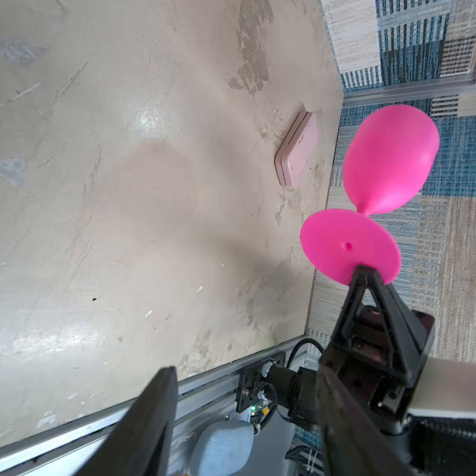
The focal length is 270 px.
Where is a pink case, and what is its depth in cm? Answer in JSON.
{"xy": [300, 141], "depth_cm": 50.2}
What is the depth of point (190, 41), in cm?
28.8
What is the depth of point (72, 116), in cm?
20.0
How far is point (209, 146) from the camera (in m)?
0.33
